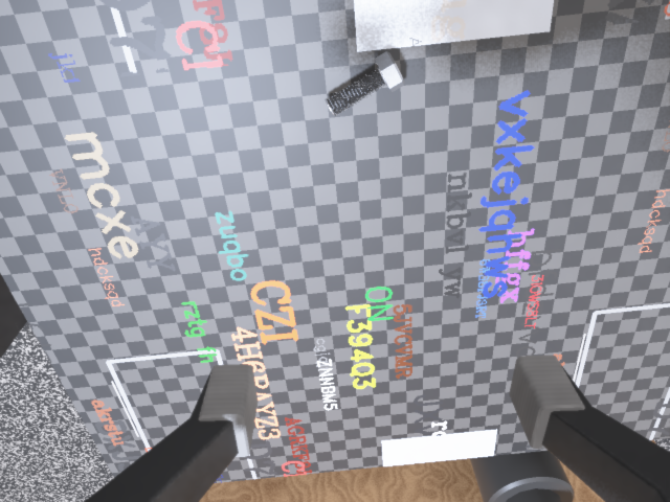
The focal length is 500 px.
Which is the closer of the two, point x=639, y=294 or the bolt at x=367, y=85?
A) the bolt at x=367, y=85
B) point x=639, y=294
A) the bolt at x=367, y=85
Depth to point x=655, y=402, please.
A) 4.4 centimeters
B) 9.6 centimeters
C) 46.1 centimeters
D) 21.0 centimeters
C) 46.1 centimeters
I need the actual distance from the bolt at x=367, y=85 to point x=373, y=382, not the on-screen one.
A) 25.5 centimeters
B) 11.7 centimeters
A) 25.5 centimeters
Work out how far point x=604, y=165 is from the camera's viewpoint.
A) 32.9 centimeters
B) 22.1 centimeters
A) 32.9 centimeters
Tell which is farther away: point x=351, y=400 or point x=86, y=151.
A) point x=351, y=400
B) point x=86, y=151
A) point x=351, y=400
